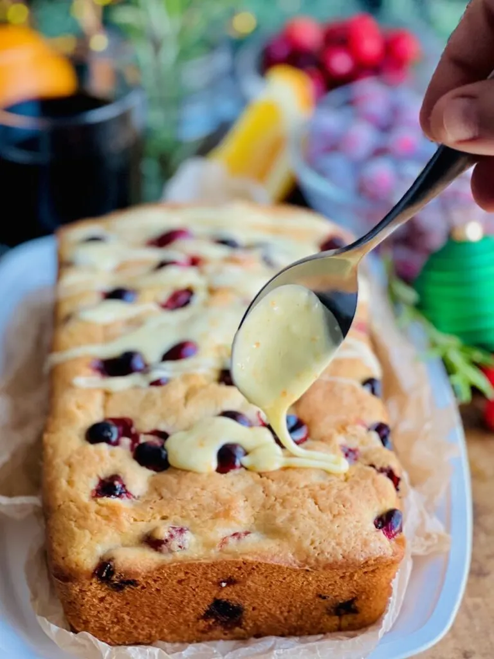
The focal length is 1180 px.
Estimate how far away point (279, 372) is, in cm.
40.7
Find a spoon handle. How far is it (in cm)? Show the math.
Location: (417, 195)
Endpoints: (352, 250), (464, 153)
Apparent span = √((464 - 352)² + (250 - 153)²) = 148 px
Actual span ≈ 4.8 cm
Distance from the camera = focal length × actual span / apparent span = 1180 × 4.8 / 148 = 38.3 cm
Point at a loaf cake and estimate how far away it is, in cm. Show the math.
Location: (177, 383)
Endpoints: (138, 209), (260, 634)
Apparent span = √((260 - 138)² + (634 - 209)²) = 442 px
Actual span ≈ 15.4 cm
Distance from the camera = focal length × actual span / apparent span = 1180 × 15.4 / 442 = 41.1 cm
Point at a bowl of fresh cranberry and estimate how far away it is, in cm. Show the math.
Location: (339, 53)
Endpoints: (237, 60), (438, 49)
Apparent span = √((438 - 237)² + (60 - 49)²) = 201 px
Actual span ≈ 12.0 cm
Distance from the camera = focal length × actual span / apparent span = 1180 × 12.0 / 201 = 70.4 cm
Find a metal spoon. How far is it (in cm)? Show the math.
Location: (348, 259)
Endpoints: (239, 327), (470, 155)
Apparent span = √((470 - 239)² + (327 - 155)²) = 288 px
Actual span ≈ 9.9 cm
Distance from the camera = focal length × actual span / apparent span = 1180 × 9.9 / 288 = 40.6 cm
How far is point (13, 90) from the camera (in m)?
0.61
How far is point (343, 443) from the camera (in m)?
0.42
